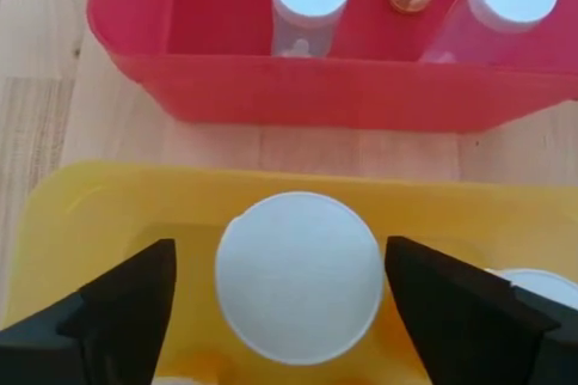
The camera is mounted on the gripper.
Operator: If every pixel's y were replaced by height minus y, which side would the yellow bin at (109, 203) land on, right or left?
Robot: Left.
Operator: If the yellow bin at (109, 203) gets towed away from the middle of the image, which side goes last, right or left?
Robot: Right.
